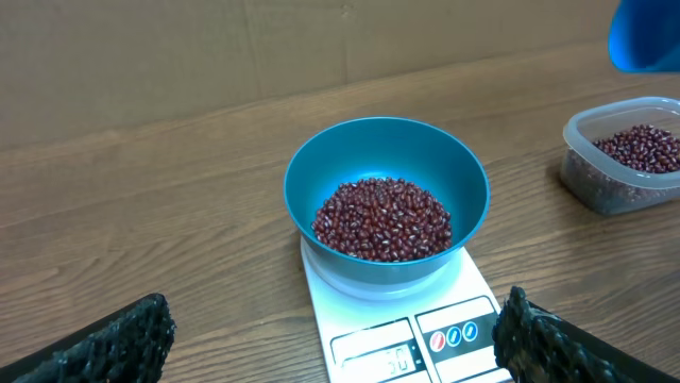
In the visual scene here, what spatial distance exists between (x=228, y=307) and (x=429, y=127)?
0.256 m

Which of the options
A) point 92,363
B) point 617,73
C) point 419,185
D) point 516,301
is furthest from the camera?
point 617,73

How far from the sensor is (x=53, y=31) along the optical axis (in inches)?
17.39

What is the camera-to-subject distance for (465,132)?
0.493 m

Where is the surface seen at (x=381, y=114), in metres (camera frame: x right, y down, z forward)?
(0.063, -0.120, 0.533)

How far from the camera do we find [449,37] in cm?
60.1

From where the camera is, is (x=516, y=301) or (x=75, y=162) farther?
(x=75, y=162)

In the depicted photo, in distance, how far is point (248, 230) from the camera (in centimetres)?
38.9

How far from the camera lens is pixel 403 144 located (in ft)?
1.155

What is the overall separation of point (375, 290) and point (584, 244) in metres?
0.238

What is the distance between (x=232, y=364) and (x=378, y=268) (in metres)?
0.158

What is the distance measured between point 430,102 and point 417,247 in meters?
0.328

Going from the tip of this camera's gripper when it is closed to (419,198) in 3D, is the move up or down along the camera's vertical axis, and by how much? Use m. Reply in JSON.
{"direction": "up", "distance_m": 0.028}

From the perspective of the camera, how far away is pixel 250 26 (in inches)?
19.78

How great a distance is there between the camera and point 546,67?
61.3 cm

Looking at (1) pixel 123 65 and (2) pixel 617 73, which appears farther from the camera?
(2) pixel 617 73

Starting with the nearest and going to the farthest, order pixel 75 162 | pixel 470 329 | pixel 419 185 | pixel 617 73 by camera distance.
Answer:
pixel 470 329 < pixel 419 185 < pixel 75 162 < pixel 617 73

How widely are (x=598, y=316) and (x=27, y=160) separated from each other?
0.728m

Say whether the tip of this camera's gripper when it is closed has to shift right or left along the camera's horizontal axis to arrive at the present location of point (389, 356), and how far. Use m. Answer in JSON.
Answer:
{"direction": "right", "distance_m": 0.039}

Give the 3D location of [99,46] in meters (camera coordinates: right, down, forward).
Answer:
(-0.330, -0.199, 0.466)

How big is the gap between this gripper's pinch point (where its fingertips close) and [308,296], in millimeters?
245

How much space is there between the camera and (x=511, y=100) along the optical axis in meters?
0.543

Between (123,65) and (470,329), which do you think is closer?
(470,329)

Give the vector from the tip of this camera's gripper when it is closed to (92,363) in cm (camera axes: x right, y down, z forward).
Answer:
(-4.8, 0.0, -2.8)

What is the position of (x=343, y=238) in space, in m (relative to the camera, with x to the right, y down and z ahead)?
(0.002, 0.041, 0.308)

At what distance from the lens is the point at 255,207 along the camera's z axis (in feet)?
1.350

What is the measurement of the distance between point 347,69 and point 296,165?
337mm
